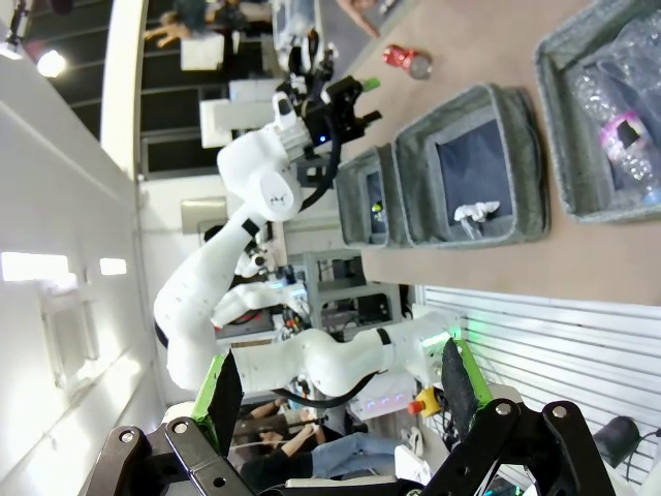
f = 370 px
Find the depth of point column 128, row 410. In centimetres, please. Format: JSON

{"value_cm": 335.2}

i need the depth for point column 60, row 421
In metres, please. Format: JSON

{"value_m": 1.815}

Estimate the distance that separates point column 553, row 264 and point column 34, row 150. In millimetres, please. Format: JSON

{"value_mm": 3039}

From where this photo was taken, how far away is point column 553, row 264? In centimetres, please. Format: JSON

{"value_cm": 46.8}

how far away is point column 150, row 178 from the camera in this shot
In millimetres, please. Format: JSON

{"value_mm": 5271}

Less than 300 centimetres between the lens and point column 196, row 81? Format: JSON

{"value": false}

